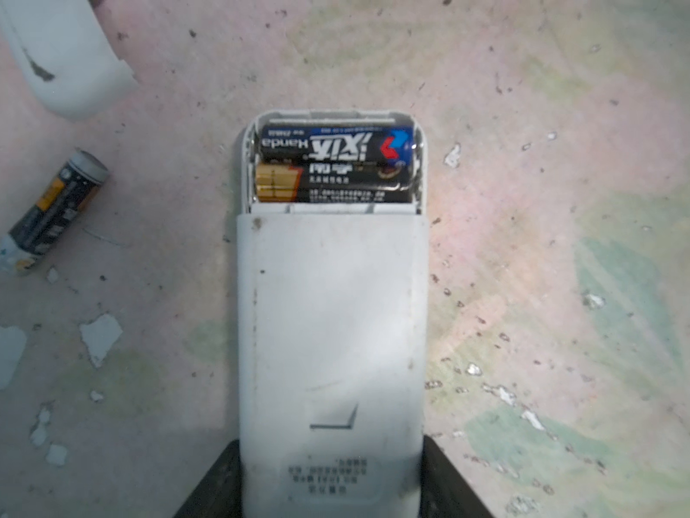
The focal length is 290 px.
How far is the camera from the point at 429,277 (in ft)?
0.316

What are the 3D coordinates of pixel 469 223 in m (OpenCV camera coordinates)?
(0.040, -0.010, 0.097)

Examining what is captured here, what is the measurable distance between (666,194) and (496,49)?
68 mm

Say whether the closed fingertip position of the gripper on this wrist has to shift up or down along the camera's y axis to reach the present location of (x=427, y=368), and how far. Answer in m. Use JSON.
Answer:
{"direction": "up", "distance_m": 0.024}

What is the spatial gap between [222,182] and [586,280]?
0.401ft

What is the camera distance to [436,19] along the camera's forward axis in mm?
99

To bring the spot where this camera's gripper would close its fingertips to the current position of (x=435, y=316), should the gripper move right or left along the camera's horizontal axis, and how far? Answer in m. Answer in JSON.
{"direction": "right", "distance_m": 0.036}

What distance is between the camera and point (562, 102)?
0.328ft

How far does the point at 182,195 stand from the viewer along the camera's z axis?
3.71 inches

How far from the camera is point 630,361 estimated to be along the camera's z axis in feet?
0.321

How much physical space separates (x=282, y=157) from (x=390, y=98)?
0.041m

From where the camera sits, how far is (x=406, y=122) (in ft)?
0.298

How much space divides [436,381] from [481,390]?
0.050 ft

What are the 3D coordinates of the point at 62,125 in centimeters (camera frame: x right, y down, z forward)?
(-9.3, -4.1, 9.4)

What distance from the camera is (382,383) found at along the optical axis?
8.0cm

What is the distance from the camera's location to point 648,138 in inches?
3.96

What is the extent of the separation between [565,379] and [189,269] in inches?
5.07

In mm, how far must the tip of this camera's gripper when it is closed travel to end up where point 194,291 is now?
65

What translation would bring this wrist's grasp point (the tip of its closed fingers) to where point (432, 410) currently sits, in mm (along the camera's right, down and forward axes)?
(35, -11, 5)

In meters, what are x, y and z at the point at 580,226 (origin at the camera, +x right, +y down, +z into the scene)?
(0.075, -0.009, 0.099)

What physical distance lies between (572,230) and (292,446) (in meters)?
0.107

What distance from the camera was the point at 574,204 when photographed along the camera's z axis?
9.9 centimetres

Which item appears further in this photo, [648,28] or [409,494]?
[648,28]
